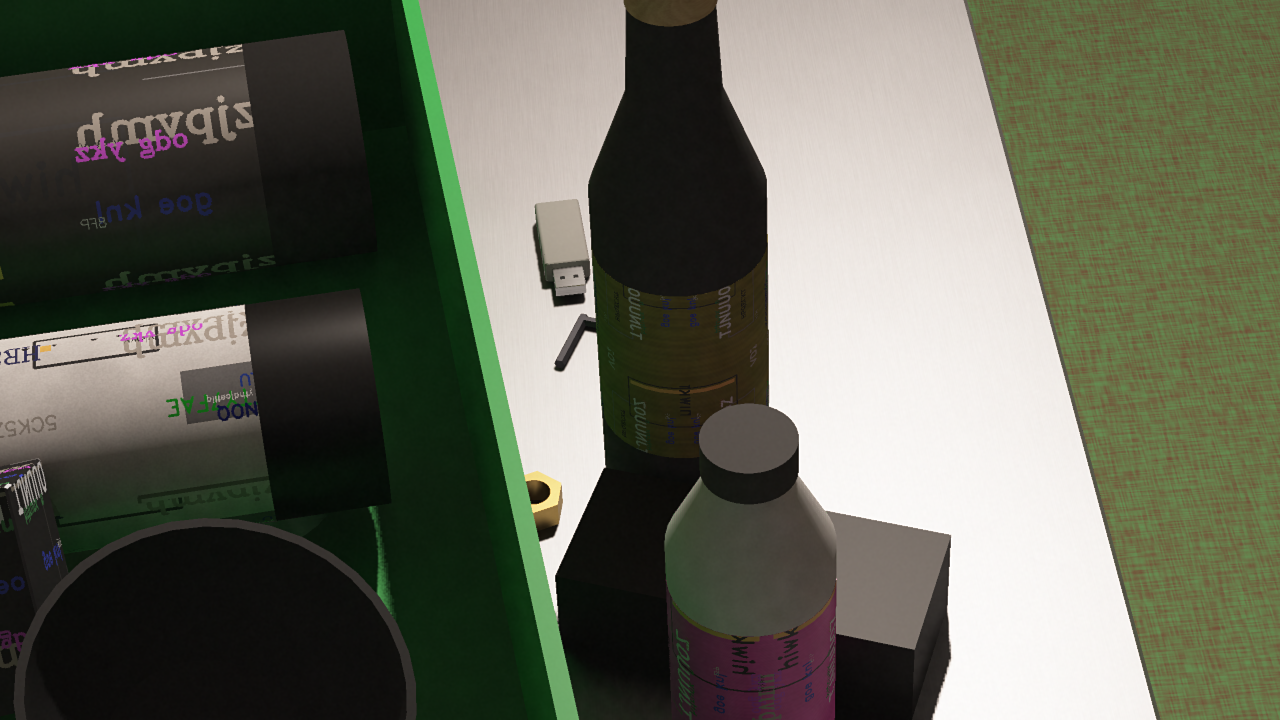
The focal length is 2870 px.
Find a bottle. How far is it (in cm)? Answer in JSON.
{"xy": [751, 579], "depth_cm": 86.4}
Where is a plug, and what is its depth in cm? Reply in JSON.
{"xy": [563, 245], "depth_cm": 113.6}
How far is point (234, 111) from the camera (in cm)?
108.3
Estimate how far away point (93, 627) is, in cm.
89.7
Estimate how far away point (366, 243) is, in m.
1.11
